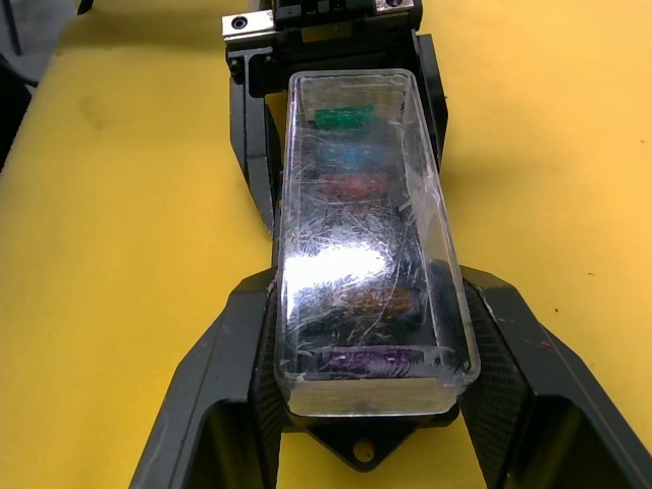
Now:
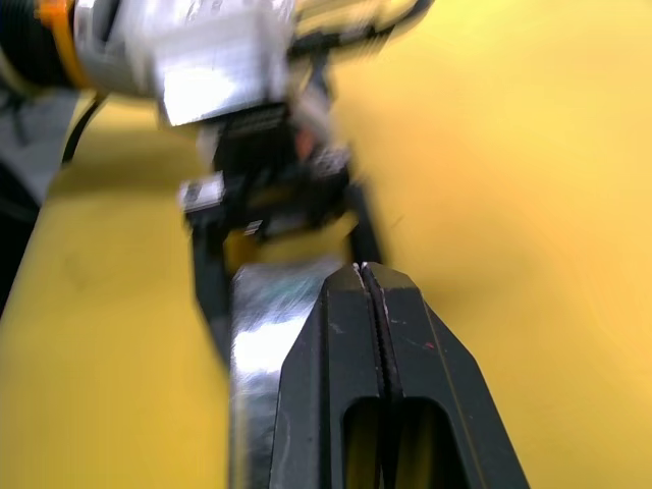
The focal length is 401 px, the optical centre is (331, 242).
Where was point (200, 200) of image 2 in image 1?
[247, 29]
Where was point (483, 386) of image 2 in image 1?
on the gripper
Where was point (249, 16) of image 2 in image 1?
out of view
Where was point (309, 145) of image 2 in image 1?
out of view
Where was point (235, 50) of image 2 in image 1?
out of view
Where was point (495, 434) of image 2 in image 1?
on the gripper
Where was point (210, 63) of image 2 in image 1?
out of view
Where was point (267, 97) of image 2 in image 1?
out of view
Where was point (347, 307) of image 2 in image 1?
on the gripper
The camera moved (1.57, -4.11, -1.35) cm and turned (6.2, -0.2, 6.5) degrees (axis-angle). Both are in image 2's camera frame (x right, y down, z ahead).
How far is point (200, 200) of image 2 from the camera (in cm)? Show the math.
Same point in image 1: (247, 29)
Lens distortion: small
With the camera's turn undone = (247, 29) rotated by (-6.2, 0.2, -6.5) degrees = (232, 92)
Parallax in y = 92 - 200 = -108 px
Pixels from centre = 92 - 242 = -150 px
Depth = (focal length * move down - pixels from centre * move ahead) / parallax = (401 * (-4.11) - (-150) * (-1.35)) / (-108) = (-1648.11 - 202.5) / (-108) = -1850.61 / (-108) = 17.1 cm
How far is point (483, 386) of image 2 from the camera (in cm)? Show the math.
Same point in image 1: it moves with the camera, so can't triangulate
Depth by eye: about 6.3 cm
